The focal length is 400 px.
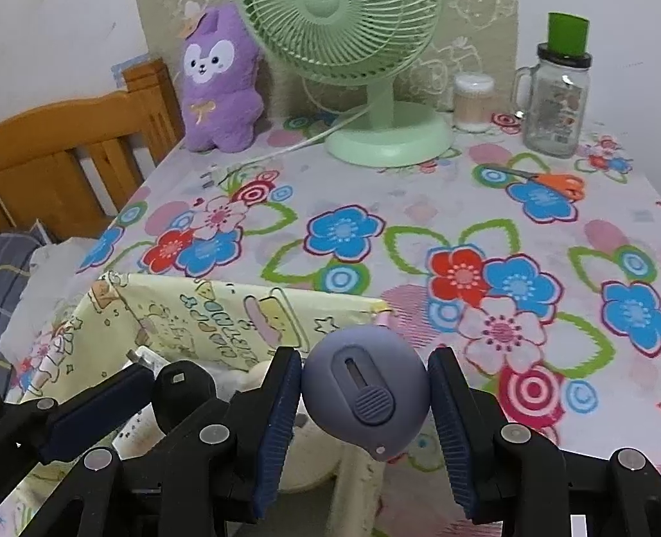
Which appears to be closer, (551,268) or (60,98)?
(551,268)

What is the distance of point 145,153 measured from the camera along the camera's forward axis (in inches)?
27.51

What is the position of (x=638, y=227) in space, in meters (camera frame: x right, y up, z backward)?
(0.332, 0.044, -0.333)

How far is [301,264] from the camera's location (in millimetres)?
363

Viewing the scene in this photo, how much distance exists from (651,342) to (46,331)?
57.7 cm

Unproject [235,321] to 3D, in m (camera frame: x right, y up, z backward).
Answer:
(-0.057, -0.031, -0.229)

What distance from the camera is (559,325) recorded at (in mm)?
273

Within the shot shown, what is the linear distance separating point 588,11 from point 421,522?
0.656m

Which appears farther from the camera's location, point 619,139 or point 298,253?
point 619,139

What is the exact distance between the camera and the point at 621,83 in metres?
0.461

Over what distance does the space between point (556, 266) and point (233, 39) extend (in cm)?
49.4

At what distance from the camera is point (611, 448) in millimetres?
195

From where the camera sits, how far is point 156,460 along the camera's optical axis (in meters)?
0.076

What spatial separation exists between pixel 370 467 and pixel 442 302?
189 millimetres

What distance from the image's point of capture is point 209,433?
0.079m

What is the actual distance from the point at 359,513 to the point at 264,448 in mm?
79

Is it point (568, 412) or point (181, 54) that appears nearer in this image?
point (568, 412)

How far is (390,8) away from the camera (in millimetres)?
295

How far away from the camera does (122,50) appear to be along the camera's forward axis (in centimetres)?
55.4

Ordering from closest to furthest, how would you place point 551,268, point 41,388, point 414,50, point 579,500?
1. point 579,500
2. point 41,388
3. point 551,268
4. point 414,50

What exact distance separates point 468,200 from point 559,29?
9.49 inches

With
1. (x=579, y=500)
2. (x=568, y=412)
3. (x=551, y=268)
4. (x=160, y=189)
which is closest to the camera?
(x=579, y=500)

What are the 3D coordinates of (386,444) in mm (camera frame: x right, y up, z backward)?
(16, -52, -108)
